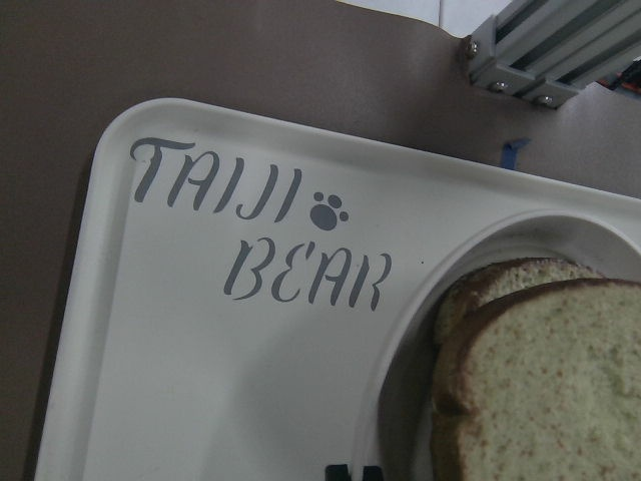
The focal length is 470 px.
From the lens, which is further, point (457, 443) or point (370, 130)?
point (370, 130)

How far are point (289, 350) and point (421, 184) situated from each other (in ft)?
0.373

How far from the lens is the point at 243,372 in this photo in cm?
21.1

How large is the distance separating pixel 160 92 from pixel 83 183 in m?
0.056

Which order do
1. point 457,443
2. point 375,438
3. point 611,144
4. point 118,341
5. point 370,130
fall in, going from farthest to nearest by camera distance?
point 611,144, point 370,130, point 118,341, point 375,438, point 457,443

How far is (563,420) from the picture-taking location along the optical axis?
14.9cm

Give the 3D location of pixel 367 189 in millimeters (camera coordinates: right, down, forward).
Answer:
(24, -28, 245)

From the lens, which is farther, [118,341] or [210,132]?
[210,132]

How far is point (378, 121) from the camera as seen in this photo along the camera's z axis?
0.835 ft

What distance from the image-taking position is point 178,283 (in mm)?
209

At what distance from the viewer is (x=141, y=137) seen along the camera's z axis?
213 mm

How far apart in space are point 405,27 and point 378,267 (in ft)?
0.464

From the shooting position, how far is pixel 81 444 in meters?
0.187

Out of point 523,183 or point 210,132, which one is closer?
point 210,132

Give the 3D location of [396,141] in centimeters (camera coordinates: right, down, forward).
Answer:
(4.1, -5.6, 25.6)

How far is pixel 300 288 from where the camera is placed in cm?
22.6

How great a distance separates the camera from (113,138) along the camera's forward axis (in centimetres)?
20.4

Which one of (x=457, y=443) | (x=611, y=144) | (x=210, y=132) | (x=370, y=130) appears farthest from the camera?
(x=611, y=144)

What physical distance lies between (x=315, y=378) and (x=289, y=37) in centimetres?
17.5

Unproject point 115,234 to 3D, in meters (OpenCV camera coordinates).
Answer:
(-0.090, -0.004, 0.204)

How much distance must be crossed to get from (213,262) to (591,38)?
0.214 meters

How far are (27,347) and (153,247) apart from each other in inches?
2.48

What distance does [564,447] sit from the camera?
147 millimetres
